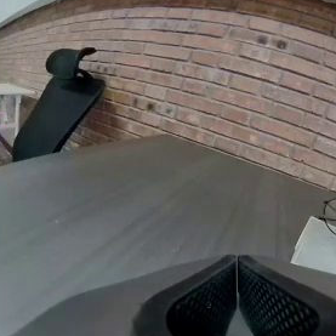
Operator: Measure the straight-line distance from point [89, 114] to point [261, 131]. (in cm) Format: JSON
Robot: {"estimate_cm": 92.5}
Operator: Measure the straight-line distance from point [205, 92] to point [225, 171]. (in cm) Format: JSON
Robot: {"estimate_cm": 34.8}
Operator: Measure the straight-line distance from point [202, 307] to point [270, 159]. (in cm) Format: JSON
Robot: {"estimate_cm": 62.8}
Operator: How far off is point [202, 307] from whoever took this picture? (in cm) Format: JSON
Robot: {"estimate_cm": 7.5}
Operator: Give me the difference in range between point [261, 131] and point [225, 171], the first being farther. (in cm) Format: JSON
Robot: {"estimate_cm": 8.9}
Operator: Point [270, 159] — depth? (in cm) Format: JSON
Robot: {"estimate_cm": 58.5}
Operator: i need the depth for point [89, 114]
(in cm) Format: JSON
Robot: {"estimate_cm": 106.0}
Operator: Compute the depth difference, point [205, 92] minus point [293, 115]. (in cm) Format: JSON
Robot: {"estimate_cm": 15.9}
